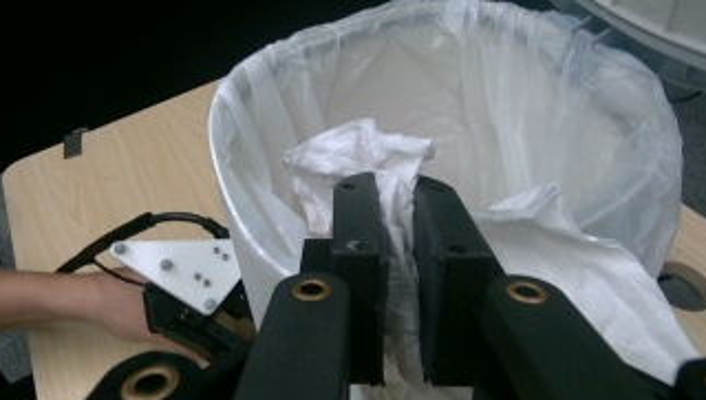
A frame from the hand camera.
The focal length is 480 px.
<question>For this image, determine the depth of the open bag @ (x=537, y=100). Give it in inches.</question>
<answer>11.4 inches or so.</answer>
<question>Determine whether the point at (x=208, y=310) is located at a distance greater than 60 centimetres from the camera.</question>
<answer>Nope</answer>
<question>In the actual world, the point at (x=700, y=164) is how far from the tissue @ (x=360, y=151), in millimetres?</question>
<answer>Looks like 1661 millimetres.</answer>
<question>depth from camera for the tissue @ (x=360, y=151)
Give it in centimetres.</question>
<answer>The tissue @ (x=360, y=151) sits about 11.1 centimetres away.</answer>
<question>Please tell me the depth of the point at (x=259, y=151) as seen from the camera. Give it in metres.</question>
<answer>Somewhere near 0.267 metres.</answer>
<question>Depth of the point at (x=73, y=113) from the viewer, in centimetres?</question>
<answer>About 125.0 centimetres.</answer>
